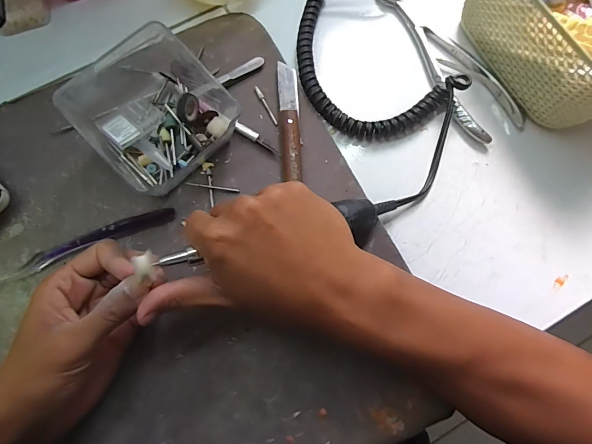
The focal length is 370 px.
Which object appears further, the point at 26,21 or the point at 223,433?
the point at 26,21

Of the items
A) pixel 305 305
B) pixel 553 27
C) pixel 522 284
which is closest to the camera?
pixel 305 305

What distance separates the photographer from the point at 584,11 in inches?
12.80

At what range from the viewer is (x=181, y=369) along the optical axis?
0.27 metres

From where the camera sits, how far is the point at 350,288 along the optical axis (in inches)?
8.77

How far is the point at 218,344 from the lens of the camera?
0.28 meters

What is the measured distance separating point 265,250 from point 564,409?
201mm

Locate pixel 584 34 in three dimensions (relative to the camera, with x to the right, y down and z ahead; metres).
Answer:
(0.221, -0.144, 0.283)

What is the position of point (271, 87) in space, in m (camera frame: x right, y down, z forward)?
(-0.023, -0.124, 0.332)

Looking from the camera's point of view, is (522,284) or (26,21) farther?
(26,21)

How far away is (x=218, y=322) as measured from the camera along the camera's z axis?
277 millimetres

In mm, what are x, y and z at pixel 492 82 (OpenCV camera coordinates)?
(175, -125, 328)

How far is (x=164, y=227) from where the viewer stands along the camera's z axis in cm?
30.0

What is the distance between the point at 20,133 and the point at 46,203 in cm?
7.0

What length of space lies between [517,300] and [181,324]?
25.7 centimetres

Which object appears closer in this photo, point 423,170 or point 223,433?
point 223,433

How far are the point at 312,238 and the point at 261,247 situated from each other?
3.2 cm

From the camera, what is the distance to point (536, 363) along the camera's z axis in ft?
0.76

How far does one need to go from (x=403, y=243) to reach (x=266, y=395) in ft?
0.51

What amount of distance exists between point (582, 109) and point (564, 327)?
3.188 feet

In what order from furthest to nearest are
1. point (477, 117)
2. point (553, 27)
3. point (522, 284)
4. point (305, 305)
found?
point (477, 117) → point (522, 284) → point (553, 27) → point (305, 305)

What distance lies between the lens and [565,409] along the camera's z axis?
23.0 cm

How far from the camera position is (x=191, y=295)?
0.23m
